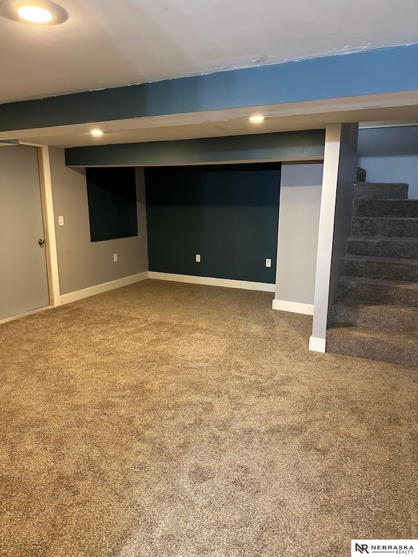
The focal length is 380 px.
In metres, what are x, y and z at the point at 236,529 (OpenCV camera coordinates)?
(0.12, 1.10, 1.64)

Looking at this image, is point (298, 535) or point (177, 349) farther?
point (177, 349)

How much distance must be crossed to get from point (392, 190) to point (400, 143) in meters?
0.89

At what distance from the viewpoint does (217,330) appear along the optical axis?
4.01m

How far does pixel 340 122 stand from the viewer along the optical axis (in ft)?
9.71

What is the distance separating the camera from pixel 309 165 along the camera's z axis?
427 cm

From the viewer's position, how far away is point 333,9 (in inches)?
51.2

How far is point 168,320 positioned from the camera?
434 cm

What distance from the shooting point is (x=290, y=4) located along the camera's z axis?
1.26 m

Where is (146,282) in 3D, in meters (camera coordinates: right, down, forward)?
(-1.02, 0.06, 6.17)

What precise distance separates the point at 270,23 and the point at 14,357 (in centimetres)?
321

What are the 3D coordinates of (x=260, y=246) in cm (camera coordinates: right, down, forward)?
(75, -47, 550)

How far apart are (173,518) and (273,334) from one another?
2.42 m

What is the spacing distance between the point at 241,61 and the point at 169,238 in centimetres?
447

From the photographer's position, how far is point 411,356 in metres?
3.18

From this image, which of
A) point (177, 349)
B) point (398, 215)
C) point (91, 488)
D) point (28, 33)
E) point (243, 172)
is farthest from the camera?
point (243, 172)

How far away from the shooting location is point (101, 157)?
4.57 m

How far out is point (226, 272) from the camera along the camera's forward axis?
19.1ft

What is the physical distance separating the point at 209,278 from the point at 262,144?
2716 millimetres

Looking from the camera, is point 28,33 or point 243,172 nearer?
point 28,33

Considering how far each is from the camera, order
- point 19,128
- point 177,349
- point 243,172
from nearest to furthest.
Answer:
point 19,128, point 177,349, point 243,172

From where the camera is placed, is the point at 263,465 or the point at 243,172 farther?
the point at 243,172

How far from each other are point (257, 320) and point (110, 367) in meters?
1.83
